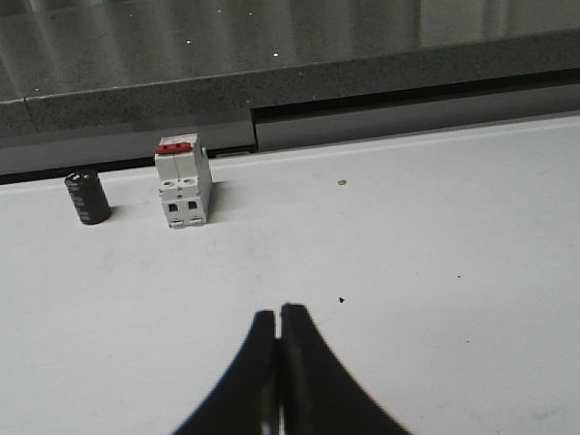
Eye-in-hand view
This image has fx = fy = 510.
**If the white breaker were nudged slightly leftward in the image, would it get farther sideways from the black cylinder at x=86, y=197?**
no

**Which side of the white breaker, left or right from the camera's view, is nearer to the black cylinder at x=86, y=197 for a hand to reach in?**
left

